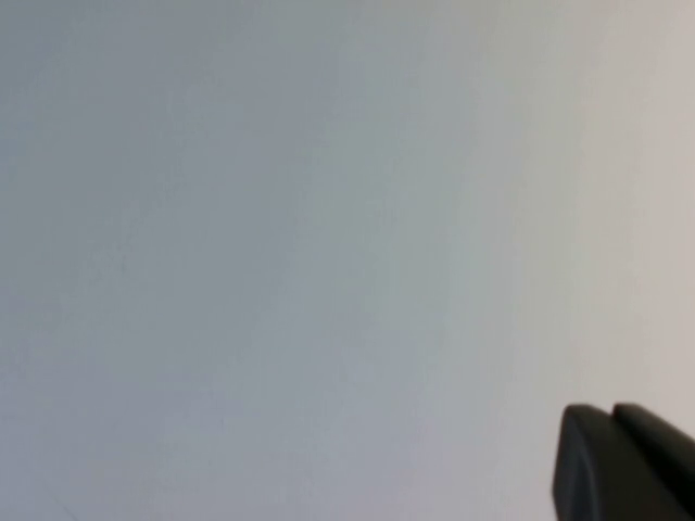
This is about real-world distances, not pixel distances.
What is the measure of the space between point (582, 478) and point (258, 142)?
1.268ft

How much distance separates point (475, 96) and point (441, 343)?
6.92 inches

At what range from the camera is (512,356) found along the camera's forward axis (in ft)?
1.586

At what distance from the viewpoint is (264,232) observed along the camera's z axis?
465 mm

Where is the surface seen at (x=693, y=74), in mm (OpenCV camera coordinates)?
(235, -136, 448)

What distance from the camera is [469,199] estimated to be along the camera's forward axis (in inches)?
18.19

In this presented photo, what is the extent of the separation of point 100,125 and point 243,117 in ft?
0.319

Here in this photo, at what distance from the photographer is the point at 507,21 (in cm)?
44.0

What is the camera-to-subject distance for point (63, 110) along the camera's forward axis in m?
0.448

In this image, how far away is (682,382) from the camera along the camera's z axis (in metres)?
0.487

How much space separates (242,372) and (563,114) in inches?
11.45

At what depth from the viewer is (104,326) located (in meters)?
0.477

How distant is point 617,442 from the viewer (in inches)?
3.88

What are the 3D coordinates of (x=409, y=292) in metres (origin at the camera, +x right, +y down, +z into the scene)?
(0.046, 0.013, 0.473)

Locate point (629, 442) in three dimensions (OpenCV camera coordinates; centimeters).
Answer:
(4.2, 2.5, 9.9)

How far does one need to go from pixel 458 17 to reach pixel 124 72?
225 millimetres

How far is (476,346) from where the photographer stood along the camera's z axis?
482 mm
